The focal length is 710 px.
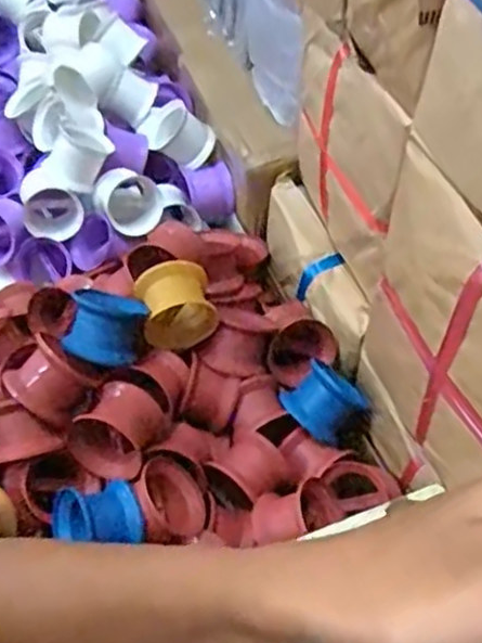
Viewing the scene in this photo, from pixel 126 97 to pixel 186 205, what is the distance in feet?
0.80

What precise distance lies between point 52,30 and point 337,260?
0.84m

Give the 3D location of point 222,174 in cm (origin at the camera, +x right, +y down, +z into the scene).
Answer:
(-3.7, -28.1, 137.2)

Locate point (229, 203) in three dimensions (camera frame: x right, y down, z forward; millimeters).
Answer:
(-25, -228, 1392)

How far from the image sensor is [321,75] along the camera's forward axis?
0.98 metres

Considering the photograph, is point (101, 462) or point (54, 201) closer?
point (101, 462)

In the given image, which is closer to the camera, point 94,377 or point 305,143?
point 94,377

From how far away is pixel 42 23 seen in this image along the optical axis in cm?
149.1

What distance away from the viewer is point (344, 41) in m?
0.89

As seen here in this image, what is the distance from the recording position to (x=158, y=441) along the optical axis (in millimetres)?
959

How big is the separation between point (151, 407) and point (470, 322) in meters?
0.46

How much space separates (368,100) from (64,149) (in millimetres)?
550

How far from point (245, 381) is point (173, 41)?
95.9 centimetres

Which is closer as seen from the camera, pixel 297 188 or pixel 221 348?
pixel 221 348

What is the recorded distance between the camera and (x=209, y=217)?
141.0 centimetres

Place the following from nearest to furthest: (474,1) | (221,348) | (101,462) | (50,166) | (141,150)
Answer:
(474,1) < (101,462) < (221,348) < (50,166) < (141,150)

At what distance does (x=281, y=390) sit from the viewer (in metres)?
1.04

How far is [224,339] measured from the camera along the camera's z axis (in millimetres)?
1051

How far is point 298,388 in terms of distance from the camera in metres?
1.03

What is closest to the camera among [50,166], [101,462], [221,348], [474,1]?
[474,1]

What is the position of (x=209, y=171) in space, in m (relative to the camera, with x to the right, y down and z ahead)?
(-0.062, -0.285, 1.370)

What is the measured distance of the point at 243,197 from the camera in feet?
4.38

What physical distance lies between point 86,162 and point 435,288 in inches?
27.90
